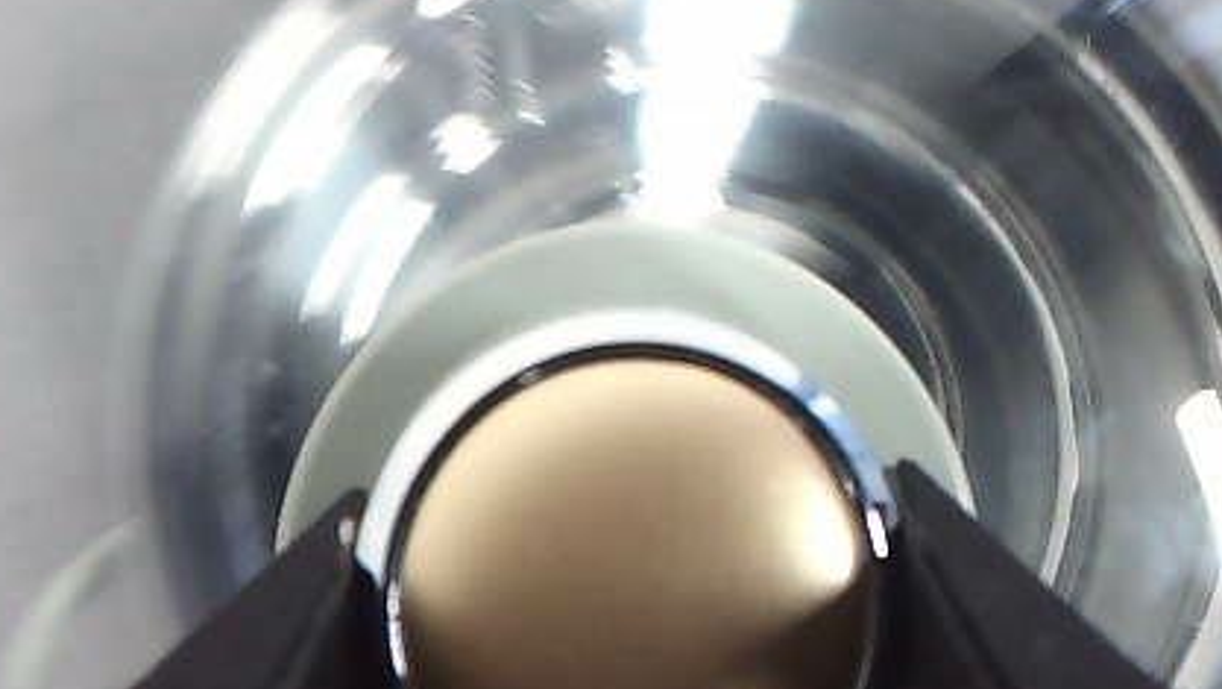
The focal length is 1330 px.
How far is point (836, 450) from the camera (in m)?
0.110
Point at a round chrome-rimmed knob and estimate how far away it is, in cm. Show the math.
Pixel: (625, 543)
Opposite edges: (388, 602), (876, 578)
Apparent size = sqrt((876 - 388)**2 + (602 - 578)**2) = 489 px
Physical size ~ 3.9 cm
Depth = focal length * physical size / apparent size = 1330 * 3.9 / 489 = 10.6 cm
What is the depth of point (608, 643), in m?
0.097
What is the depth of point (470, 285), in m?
0.131
